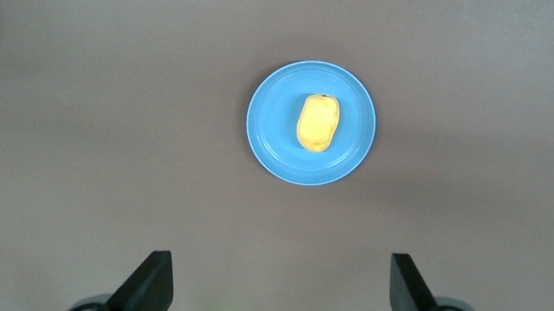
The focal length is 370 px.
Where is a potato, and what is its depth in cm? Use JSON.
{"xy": [317, 123], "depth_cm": 54.4}
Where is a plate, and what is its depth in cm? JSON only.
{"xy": [274, 130], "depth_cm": 58.3}
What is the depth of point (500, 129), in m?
0.606
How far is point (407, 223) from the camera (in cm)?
64.4
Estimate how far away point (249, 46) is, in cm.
55.7
